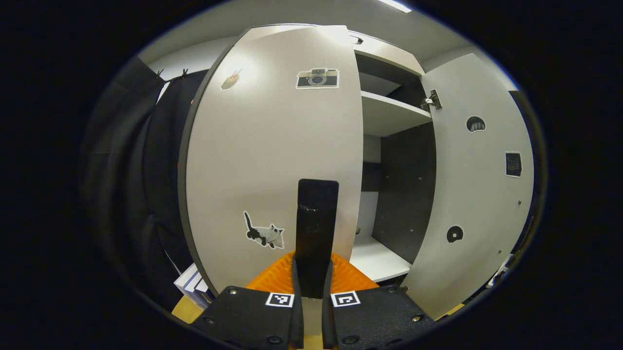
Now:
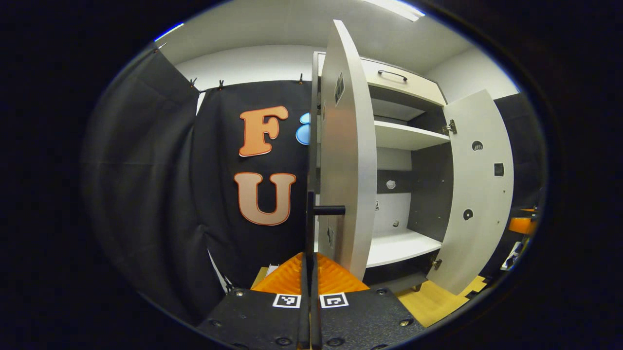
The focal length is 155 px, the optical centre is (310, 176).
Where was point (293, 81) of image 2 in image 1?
hidden
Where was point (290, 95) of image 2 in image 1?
hidden
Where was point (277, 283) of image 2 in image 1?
on the gripper
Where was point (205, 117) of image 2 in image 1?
[163, 106]
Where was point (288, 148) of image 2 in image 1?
hidden
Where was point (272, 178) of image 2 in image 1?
hidden
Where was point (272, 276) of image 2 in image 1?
on the gripper
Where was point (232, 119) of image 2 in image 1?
[185, 107]
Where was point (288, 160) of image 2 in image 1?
hidden
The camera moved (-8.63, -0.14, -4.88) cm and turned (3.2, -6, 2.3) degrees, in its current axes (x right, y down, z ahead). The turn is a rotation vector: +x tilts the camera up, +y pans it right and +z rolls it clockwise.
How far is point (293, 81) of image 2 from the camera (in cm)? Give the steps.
In image 1: hidden, so can't triangulate
Estimated depth ≈ 35.8 cm
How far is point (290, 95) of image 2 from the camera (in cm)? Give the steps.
In image 1: hidden, so can't triangulate
Estimated depth ≈ 35.7 cm
